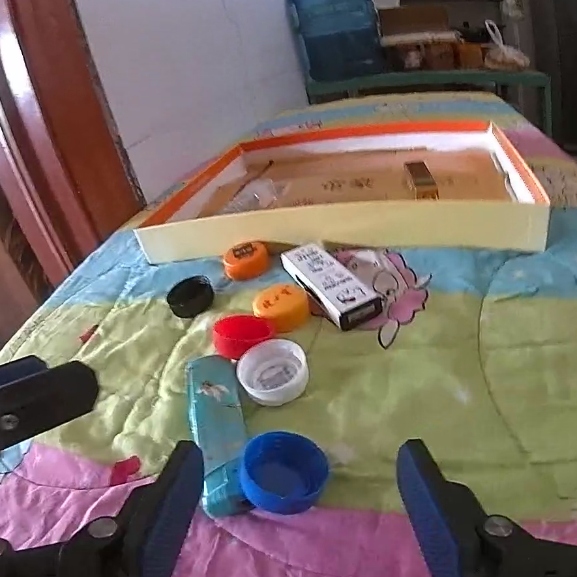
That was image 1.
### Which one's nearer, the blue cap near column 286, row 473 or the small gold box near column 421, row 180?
blue cap

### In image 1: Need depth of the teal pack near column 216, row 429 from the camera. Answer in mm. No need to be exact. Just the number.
157

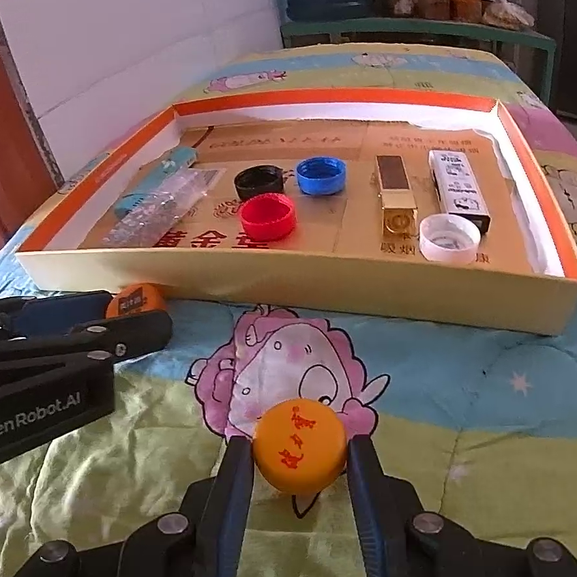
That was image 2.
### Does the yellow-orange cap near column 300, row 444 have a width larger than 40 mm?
nope

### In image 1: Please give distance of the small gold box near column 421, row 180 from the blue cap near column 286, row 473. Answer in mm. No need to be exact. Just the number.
243

